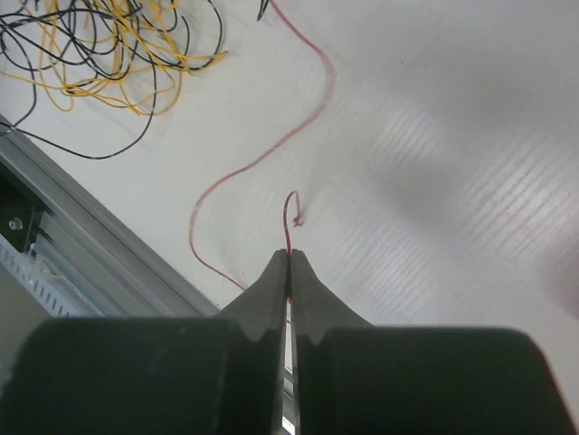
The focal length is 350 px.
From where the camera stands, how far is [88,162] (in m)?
0.322

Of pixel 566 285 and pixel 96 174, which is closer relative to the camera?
pixel 566 285

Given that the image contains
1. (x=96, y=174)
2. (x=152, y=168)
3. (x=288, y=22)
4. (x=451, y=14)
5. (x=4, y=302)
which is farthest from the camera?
(x=4, y=302)

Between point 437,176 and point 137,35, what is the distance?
0.237m

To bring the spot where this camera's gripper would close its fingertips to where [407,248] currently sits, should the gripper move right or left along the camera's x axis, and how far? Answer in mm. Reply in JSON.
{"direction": "right", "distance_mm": 75}

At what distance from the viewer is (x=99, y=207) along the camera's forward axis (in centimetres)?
32.8

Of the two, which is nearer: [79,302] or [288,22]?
[288,22]

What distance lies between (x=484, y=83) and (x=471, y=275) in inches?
4.22

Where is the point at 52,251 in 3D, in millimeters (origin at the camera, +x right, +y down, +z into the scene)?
(-253, 31, 371)

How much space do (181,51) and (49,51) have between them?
149mm

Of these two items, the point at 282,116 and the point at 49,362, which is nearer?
the point at 49,362

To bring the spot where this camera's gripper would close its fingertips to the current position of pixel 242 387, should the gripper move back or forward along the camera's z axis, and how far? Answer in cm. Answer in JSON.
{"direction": "back", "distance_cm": 10.5}

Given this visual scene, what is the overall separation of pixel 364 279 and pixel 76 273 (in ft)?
0.977

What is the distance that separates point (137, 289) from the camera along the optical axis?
1.079 feet

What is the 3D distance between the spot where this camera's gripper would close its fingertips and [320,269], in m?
0.102

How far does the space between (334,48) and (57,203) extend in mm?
308

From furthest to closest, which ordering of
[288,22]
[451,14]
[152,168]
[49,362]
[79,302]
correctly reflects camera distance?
1. [79,302]
2. [152,168]
3. [288,22]
4. [451,14]
5. [49,362]

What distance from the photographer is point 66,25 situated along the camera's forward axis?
11.77 inches

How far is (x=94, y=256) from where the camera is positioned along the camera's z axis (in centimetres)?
34.4

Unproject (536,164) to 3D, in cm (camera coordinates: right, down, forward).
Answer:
(13.0, -3.0, 18.4)

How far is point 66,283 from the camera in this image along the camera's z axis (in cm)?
37.0

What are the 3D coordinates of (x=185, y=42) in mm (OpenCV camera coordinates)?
(-77, -131, 255)

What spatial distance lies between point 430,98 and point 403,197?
5.8 centimetres

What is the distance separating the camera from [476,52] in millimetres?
185

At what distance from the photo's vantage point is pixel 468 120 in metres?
0.193

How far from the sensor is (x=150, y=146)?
0.288 meters

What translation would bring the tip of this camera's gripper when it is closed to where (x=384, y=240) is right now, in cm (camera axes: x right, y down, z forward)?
(6.1, -0.6, 7.6)
